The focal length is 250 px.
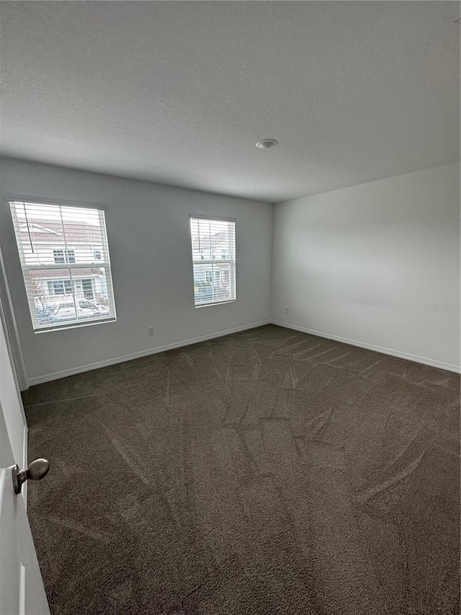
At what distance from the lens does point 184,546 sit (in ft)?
4.16

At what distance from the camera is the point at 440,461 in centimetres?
176

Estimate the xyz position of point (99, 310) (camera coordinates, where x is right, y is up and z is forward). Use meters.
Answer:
(-1.69, -0.04, 3.22)

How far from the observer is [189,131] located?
6.47 feet

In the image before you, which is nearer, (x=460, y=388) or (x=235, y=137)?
(x=235, y=137)

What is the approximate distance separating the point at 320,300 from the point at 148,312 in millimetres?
2860

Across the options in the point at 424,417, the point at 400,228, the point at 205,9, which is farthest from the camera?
the point at 400,228

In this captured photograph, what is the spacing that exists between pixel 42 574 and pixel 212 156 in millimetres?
3117

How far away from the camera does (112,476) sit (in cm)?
167

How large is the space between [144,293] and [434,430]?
3.45 metres

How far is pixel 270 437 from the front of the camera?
2.00 m

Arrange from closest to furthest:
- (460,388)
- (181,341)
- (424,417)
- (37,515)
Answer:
(37,515)
(424,417)
(460,388)
(181,341)

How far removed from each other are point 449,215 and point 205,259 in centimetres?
318

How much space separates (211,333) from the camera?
434 cm

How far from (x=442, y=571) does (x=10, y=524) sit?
69.6 inches

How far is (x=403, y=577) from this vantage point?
115 cm

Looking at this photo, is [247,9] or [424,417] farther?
[424,417]

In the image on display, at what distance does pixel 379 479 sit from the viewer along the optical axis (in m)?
1.63

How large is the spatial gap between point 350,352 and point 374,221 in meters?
1.89

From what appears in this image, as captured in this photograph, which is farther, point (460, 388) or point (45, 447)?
point (460, 388)

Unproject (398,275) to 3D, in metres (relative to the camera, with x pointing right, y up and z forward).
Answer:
(2.28, 0.44, 3.38)

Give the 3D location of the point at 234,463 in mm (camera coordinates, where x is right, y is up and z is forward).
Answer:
(28, -1105, 1771)

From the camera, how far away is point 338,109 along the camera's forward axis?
171cm
